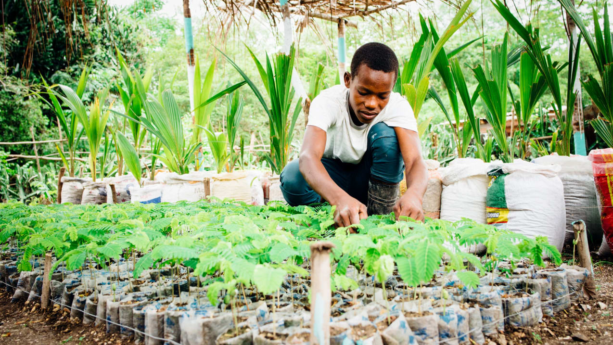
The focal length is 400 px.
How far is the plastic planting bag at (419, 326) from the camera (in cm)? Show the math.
Edges: (405, 319), (438, 319)
Physical size ≈ 7.1 cm
Size in the image = 438 - 405 = 33 px
Depth = focal length × physical size / size in the image = 400 × 7.1 / 33 = 86.1 cm
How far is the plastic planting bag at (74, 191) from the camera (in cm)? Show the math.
Edges: (60, 180), (91, 180)
Physical size ≈ 27.2 cm
Size in the image = 91 - 60 = 31 px
Depth = focal length × physical size / size in the image = 400 × 27.2 / 31 = 351.0 cm
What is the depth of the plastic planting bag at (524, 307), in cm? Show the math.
Edges: (503, 310), (541, 310)
Physical size ≈ 10.1 cm
Size in the image = 541 - 503 = 38 px
Depth = focal length × physical size / size in the image = 400 × 10.1 / 38 = 106.3 cm
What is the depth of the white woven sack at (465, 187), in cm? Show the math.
Edges: (477, 158), (477, 222)
Physical size ≈ 32.4 cm
Size in the image = 222 - 158 = 64 px
Depth = focal length × physical size / size in the image = 400 × 32.4 / 64 = 202.5 cm
